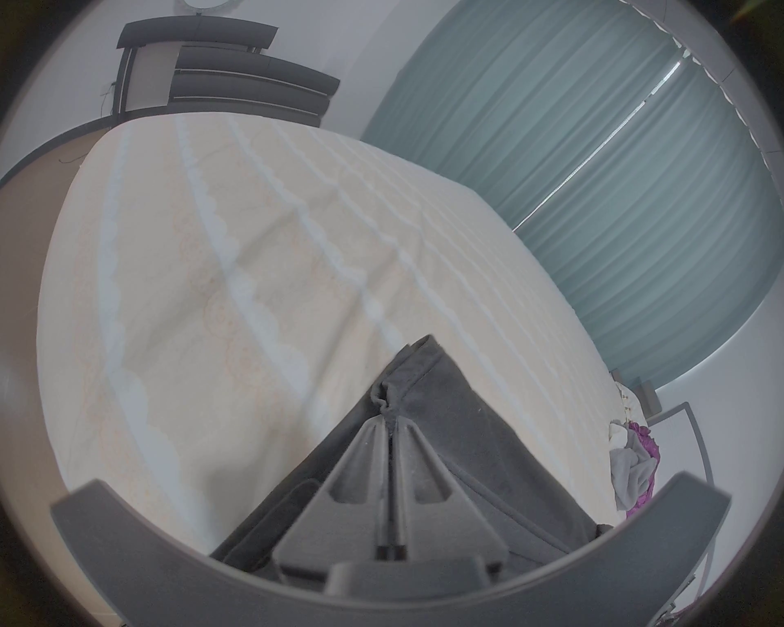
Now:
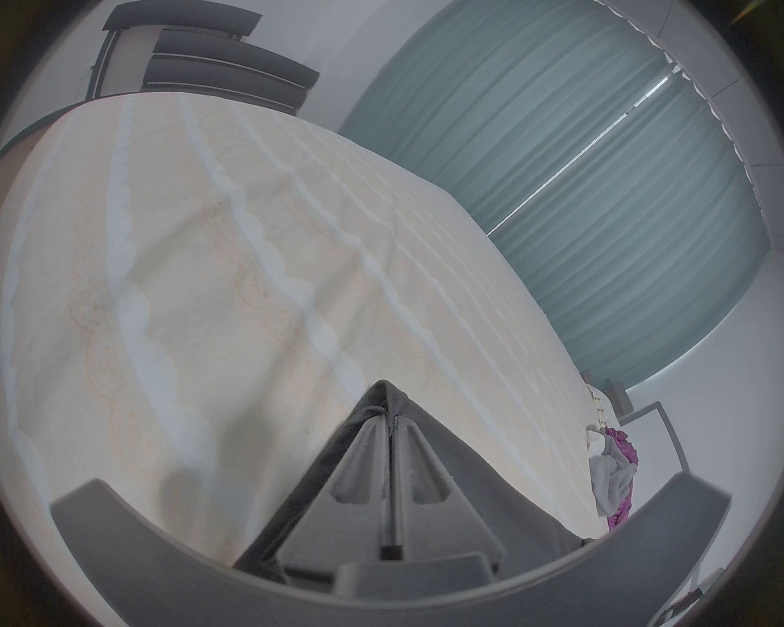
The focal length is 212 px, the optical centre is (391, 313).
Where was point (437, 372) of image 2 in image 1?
[459, 342]
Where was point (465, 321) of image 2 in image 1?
[485, 306]
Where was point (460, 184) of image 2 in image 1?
[485, 182]
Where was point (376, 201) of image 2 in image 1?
[406, 206]
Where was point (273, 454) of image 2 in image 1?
[342, 378]
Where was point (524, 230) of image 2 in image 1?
[551, 226]
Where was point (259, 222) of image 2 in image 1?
[320, 226]
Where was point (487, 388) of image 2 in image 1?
[503, 362]
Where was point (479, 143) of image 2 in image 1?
[501, 140]
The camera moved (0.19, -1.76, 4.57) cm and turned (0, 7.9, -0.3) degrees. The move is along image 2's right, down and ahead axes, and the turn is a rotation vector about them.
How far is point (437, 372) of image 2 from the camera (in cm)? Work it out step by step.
In image 1: (459, 342)
Lens distortion: small
Without the rotation = (459, 342) rotated by (0, -7.9, 0.3) degrees = (428, 341)
Disparity in y = 341 - 372 = -31 px
Pixels from centre = 341 - 313 = 28 px
Depth = (focal length · move down - pixels from centre · move ahead) / disparity = (212 · (-1.76) - 28 · 4.57) / (-31) = (-373.12 - 127.96) / (-31) = -501.08 / (-31) = 16.2 cm
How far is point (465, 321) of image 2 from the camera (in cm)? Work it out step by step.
In image 1: (485, 306)
Lens distortion: small
Without the rotation = (485, 306) rotated by (0, -7.9, 0.3) degrees = (452, 307)
Disparity in y = 307 - 321 = -14 px
Pixels from centre = 307 - 313 = -6 px
Depth = (focal length · move down - pixels from centre · move ahead) / disparity = (212 · (-1.76) - (-6) · 4.57) / (-14) = (-373.12 - (-27.42)) / (-14) = -345.7 / (-14) = 24.7 cm
